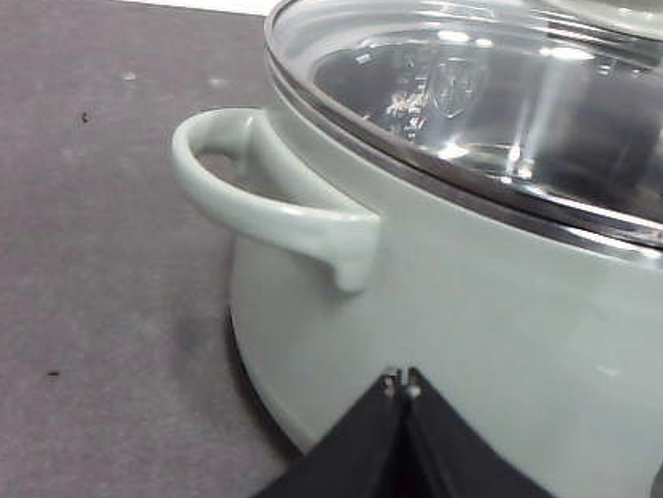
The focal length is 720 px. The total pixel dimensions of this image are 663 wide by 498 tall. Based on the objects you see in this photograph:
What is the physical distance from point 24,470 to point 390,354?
0.140m

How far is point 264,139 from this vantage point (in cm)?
23.5

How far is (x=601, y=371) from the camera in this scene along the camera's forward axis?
0.610 feet

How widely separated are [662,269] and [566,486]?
73mm

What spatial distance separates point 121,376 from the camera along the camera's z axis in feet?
0.996

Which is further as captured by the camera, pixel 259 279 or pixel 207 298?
pixel 207 298

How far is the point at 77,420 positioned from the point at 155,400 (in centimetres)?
2.9

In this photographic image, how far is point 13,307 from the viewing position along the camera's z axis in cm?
33.0

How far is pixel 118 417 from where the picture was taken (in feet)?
0.938

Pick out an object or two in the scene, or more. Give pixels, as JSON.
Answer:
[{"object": "side handle", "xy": [263, 188]}]

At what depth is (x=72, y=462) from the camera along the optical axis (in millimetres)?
267

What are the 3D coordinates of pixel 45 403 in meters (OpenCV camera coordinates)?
(-0.108, 0.059, 0.288)

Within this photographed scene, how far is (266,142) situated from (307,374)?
0.077 meters

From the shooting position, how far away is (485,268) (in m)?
0.186

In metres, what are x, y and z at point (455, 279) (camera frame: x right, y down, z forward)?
(0.033, 0.008, 0.192)

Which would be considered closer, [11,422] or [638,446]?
[638,446]

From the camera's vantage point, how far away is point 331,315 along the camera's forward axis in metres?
0.224

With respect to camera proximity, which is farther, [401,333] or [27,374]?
[27,374]
